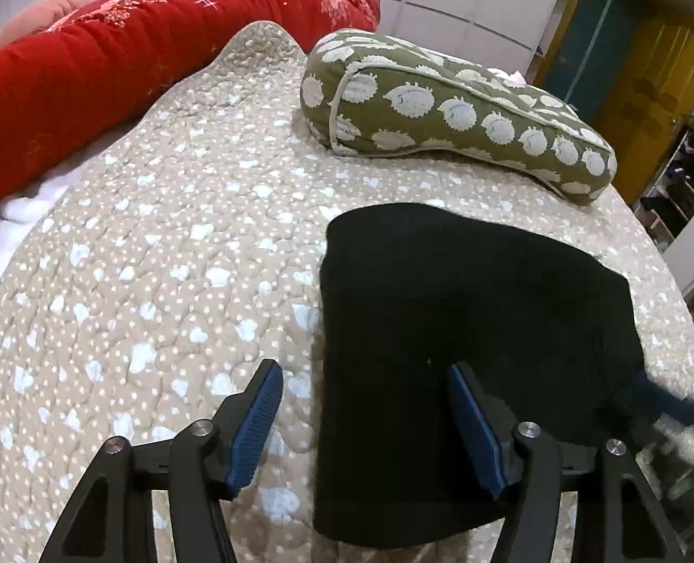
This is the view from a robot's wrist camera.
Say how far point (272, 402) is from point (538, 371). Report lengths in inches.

4.6 inches

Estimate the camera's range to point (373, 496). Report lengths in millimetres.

88 millimetres

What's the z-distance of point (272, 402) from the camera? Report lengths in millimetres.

106 millimetres

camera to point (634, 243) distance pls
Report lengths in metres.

0.328 metres

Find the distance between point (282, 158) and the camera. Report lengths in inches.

10.7 inches

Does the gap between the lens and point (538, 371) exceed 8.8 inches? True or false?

false

